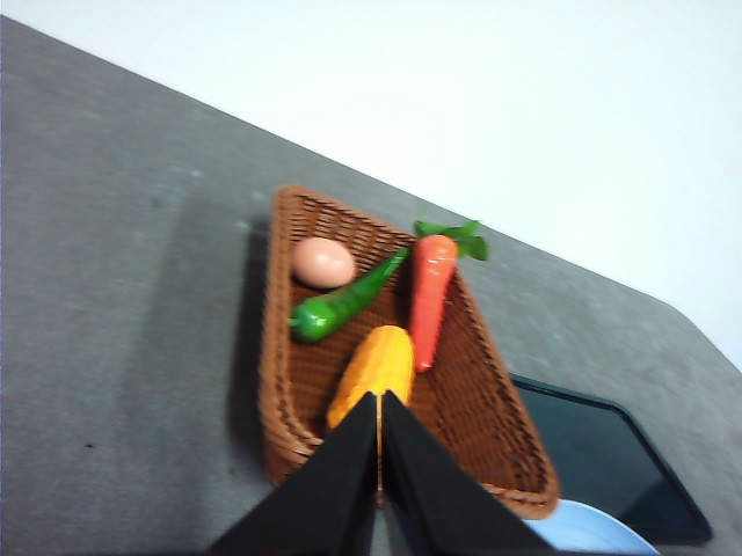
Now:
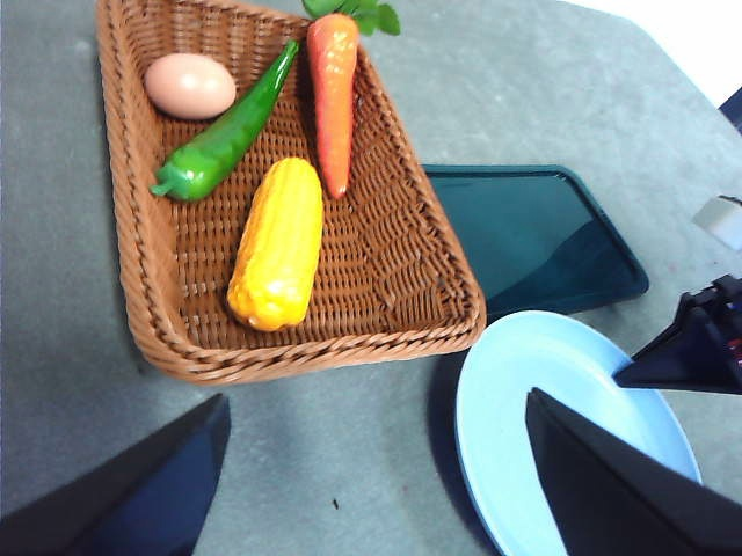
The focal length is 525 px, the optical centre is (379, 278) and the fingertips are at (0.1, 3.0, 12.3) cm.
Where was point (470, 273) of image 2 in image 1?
[543, 452]
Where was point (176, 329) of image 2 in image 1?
[296, 417]
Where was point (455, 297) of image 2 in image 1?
[528, 472]
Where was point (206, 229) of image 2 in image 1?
[310, 368]
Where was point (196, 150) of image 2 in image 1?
[322, 301]
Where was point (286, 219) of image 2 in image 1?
[386, 365]
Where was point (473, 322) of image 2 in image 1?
[547, 495]
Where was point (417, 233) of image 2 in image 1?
[493, 410]
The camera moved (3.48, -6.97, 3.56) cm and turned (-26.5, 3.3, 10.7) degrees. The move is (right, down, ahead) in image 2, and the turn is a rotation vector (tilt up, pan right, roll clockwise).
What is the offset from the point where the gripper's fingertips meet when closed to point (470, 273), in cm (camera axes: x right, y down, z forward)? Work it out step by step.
Same point in image 1: (543, 452)
Lens distortion: small
With the camera's turn undone = (543, 452) rotated by (26.5, -3.3, -10.7) degrees = (511, 174)
Disparity in y = 174 − 273 = -99 px
Pixels from centre = 174 − 278 = -104 px
Depth = (focal length × move down − pixels from centre × move ahead) ÷ disparity = (525 × (-6.97) − (-104) × 3.56) ÷ (-99) = (-3659.25 − (-370.24)) ÷ (-99) = -3289.01 ÷ (-99) = 33.2 cm
Right of the camera = (x − centre x) × depth ÷ focal length = (470 − 379) × 33.2 ÷ 525 = 5.8 cm
Down from the camera = (y − centre y) × depth ÷ focal length = (273 − 278) × 33.2 ÷ 525 = -0.3 cm
Offset = (right, down, depth) − fingertips = (5.8, -0.3, 33.2) − (0.1, 3.0, 12.3) = (5.7, -3.3, 20.9) cm
Between the fingers? no
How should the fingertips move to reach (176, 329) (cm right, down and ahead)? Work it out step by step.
Same point in image 1: (296, 417)
Lens distortion: small
With the camera's turn undone = (296, 417) rotated by (26.5, -3.3, -10.7) degrees = (271, 187)
Disparity in y = 187 − 329 = -142 px
Pixels from centre = 187 − 278 = -91 px
Depth = (focal length × move down − pixels from centre × move ahead) ÷ disparity = (525 × (-6.97) − (-91) × 3.56) ÷ (-142) = (-3659.25 − (-323.96)) ÷ (-142) = -3335.29 ÷ (-142) = 23.5 cm
Right of the camera = (x − centre x) × depth ÷ focal length = (176 − 379) × 23.5 ÷ 525 = -9.1 cm
Down from the camera = (y − centre y) × depth ÷ focal length = (329 − 278) × 23.5 ÷ 525 = 2.3 cm
Offset = (right, down, depth) − fingertips = (-9.1, 2.3, 23.5) − (0.1, 3.0, 12.3) = (-9.2, -0.7, 11.2) cm
Between the fingers? no
